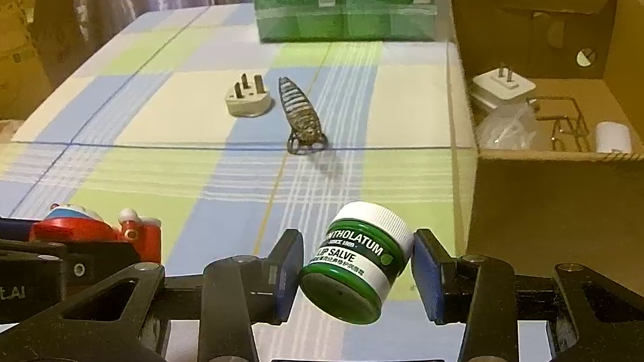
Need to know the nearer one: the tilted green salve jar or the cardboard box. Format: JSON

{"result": "tilted green salve jar"}

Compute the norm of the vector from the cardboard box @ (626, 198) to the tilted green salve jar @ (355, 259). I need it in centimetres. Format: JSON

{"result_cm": 16}

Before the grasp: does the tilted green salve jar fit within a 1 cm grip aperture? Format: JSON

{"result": false}

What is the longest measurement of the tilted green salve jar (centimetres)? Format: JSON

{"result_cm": 4}

